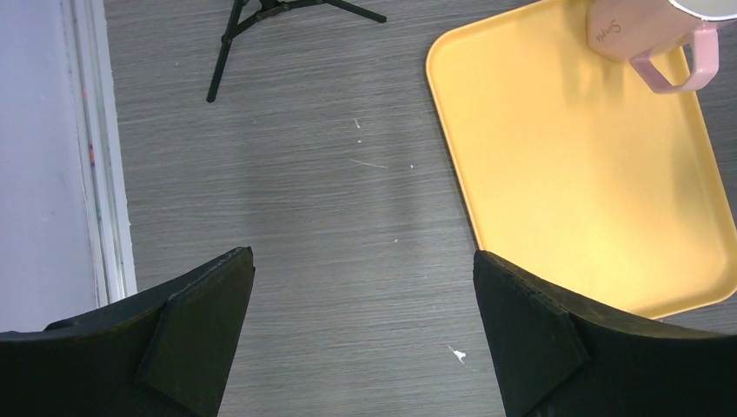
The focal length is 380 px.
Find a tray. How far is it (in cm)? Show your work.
Position in the image: (581, 152)
Endpoints: (465, 200), (706, 128)
Span in the image = sqrt((706 - 465)^2 + (200 - 128)^2) = 252 px
True span: about 22.7 cm
Depth = focal length * true span / span in the image = 380 * 22.7 / 252 = 34.2 cm
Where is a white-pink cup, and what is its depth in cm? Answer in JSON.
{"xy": [638, 28], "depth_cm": 27.6}
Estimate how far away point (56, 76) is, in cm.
39.1
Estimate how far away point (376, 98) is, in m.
0.362
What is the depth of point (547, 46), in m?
0.349
